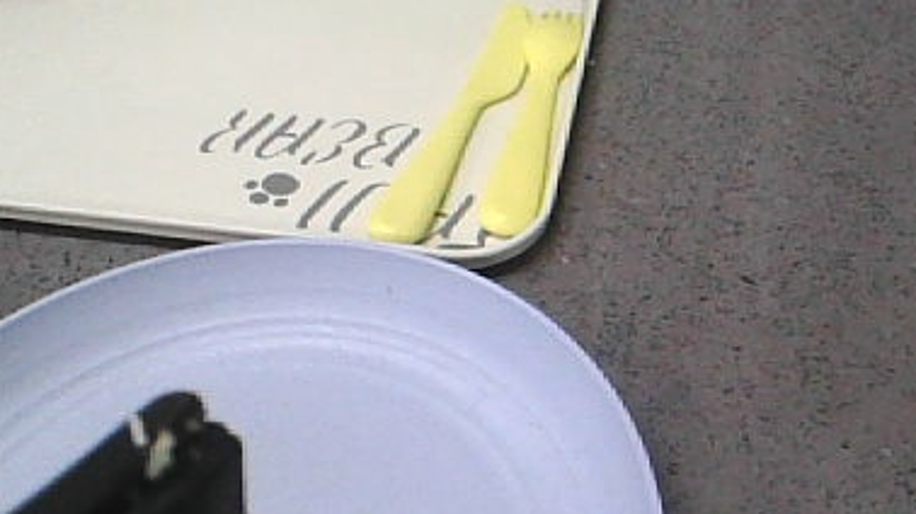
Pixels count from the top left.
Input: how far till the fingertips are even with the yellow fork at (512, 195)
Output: 31.4 centimetres
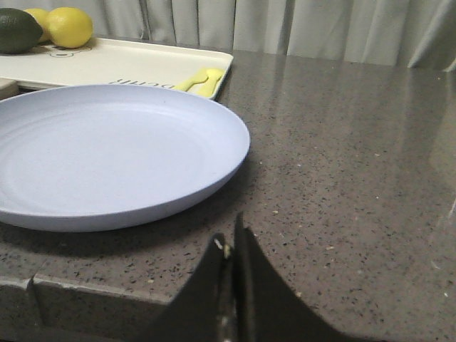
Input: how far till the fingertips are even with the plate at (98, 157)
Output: 17.9 centimetres
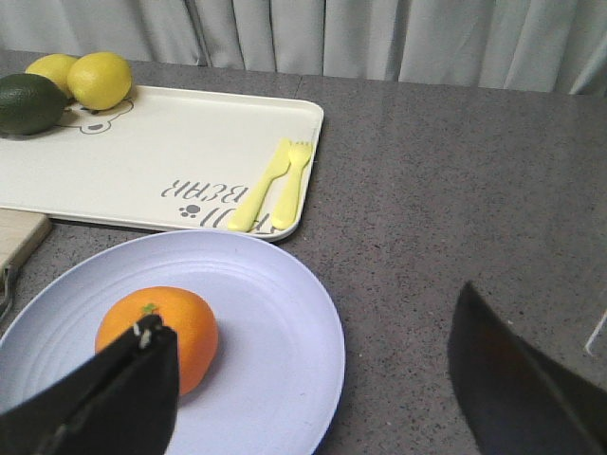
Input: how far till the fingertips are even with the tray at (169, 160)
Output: 40.5 centimetres
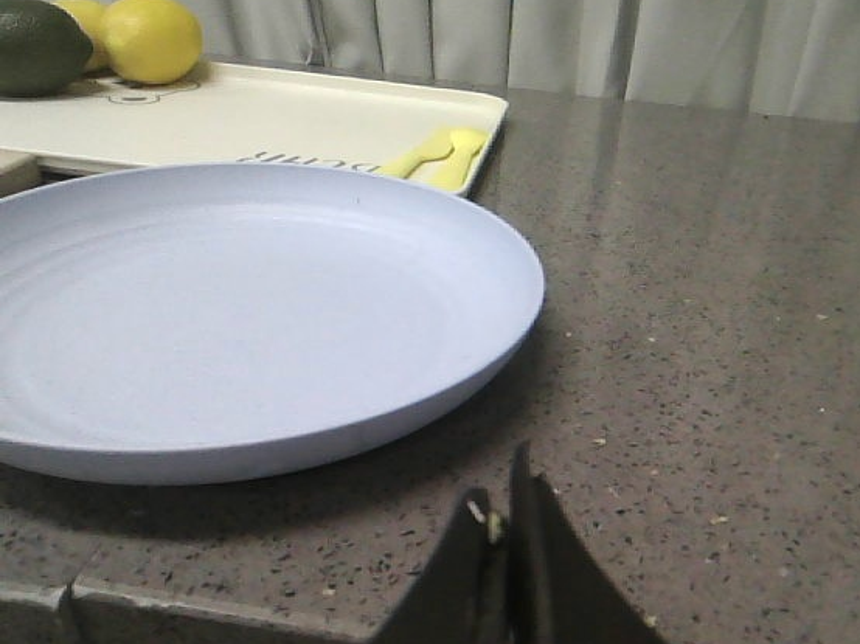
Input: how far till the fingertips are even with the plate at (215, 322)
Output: 17.9 centimetres
